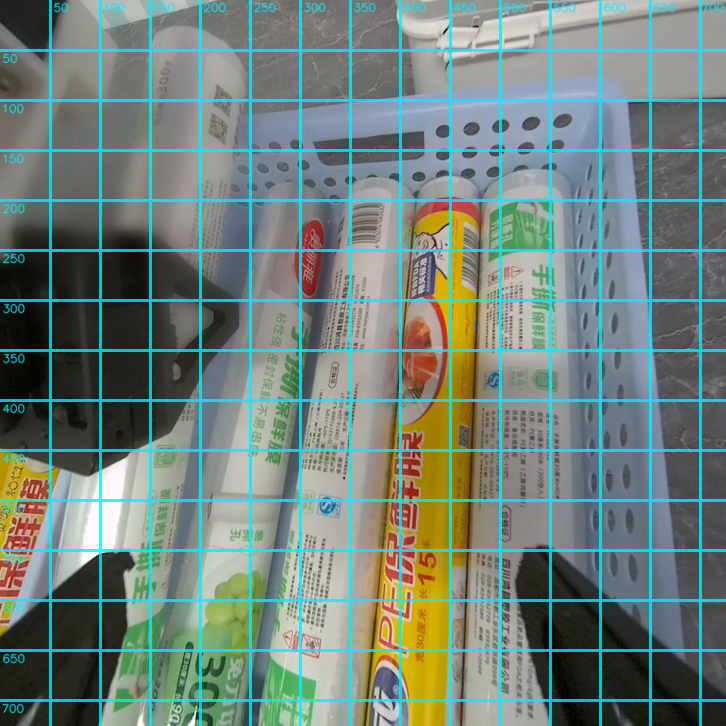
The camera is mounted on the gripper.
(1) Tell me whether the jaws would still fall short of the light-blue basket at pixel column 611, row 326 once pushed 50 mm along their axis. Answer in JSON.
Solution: {"result": true}
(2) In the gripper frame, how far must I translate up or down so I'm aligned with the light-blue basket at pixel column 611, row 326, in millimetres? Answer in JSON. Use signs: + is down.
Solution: {"down_mm": -20}
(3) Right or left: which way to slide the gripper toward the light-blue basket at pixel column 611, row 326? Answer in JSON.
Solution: {"result": "right"}
